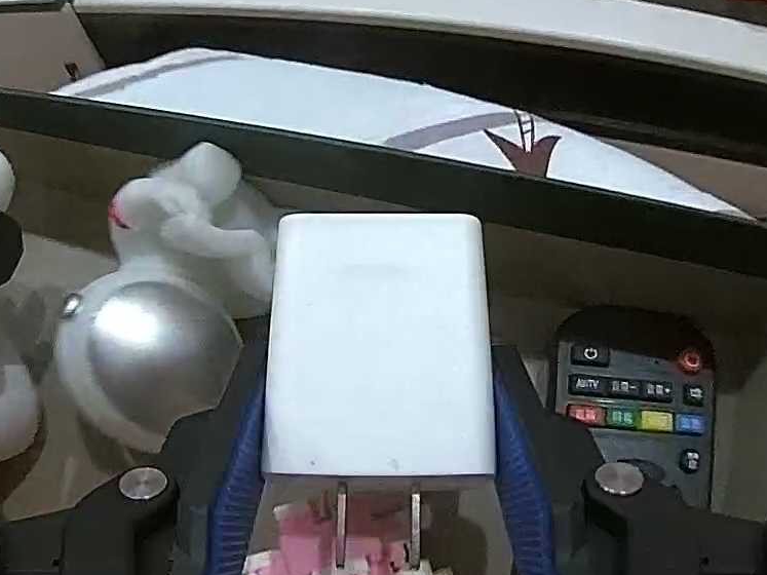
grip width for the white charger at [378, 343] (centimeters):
3.9
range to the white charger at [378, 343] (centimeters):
11.0
